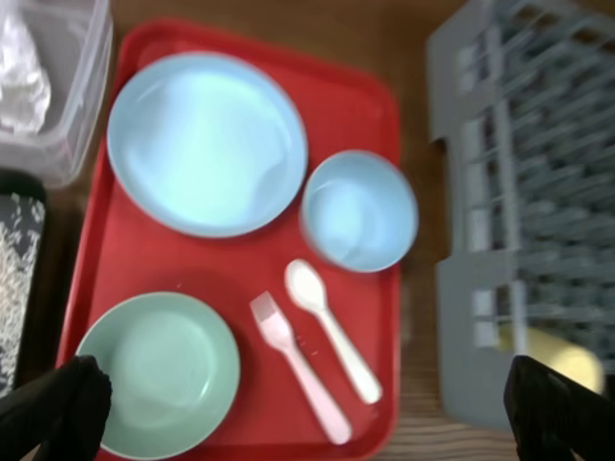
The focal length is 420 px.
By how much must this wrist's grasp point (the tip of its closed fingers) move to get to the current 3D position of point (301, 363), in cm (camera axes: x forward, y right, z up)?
(28.5, -0.4, -8.7)

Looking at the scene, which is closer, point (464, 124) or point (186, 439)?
point (186, 439)

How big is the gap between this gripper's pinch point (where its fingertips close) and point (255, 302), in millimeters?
296

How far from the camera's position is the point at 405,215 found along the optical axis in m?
0.42

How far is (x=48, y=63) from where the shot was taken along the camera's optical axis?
377 mm

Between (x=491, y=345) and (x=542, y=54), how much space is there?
0.37m

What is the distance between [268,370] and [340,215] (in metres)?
0.17

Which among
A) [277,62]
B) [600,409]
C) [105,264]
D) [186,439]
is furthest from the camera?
[277,62]

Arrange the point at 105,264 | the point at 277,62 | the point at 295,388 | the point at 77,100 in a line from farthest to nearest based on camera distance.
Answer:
the point at 277,62 > the point at 295,388 > the point at 105,264 > the point at 77,100

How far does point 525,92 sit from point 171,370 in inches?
20.65

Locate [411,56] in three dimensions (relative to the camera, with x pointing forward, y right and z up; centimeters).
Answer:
(53.0, 13.4, 22.2)

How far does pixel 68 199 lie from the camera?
1.179 feet

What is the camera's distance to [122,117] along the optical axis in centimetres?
37.6

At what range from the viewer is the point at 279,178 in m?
0.42

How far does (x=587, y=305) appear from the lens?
0.51 metres

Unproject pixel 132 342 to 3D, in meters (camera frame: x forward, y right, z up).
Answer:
(0.340, -0.143, -0.092)

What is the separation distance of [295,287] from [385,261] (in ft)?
0.29

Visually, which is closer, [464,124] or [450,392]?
[450,392]

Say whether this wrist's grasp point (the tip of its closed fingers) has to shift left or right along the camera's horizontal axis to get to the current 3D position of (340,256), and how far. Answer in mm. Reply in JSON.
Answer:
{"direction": "right", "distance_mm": 34}

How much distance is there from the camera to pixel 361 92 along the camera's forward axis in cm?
48.9

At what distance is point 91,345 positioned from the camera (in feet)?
1.00

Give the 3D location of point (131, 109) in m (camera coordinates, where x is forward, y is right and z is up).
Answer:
(0.384, -0.163, 0.112)

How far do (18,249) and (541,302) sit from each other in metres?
0.54

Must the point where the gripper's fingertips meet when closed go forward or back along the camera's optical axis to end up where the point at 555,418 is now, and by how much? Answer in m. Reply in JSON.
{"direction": "back", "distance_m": 0.019}

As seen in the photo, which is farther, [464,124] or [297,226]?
[464,124]

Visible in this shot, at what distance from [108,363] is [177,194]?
15.6 cm

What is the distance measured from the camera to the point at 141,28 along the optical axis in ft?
1.32
